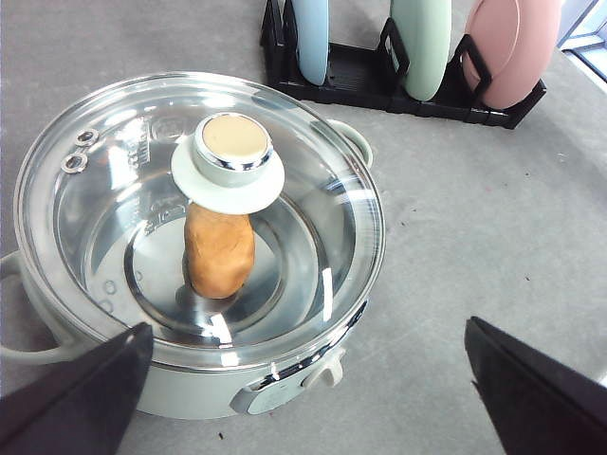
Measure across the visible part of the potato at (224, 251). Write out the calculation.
Actual size ~ 5.3 cm
Endpoints: (185, 251), (254, 251)
Size in pixels = 254 - 185 = 69 px
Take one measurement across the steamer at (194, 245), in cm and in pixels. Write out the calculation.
Actual size ~ 22.7 cm
Endpoints: (14, 200), (369, 289)
Size in pixels = sqrt((369 - 14)**2 + (289 - 200)**2) = 366 px
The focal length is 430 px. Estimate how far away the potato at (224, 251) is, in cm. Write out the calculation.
Depth = focal length * actual size / size in pixels = 430 * 5.3 / 69 = 33.0 cm
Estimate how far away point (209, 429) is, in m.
0.345
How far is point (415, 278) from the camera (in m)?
0.485
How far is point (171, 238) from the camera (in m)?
0.393
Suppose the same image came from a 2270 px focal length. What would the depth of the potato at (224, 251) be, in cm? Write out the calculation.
Depth = focal length * actual size / size in pixels = 2270 * 5.3 / 69 = 174.4 cm
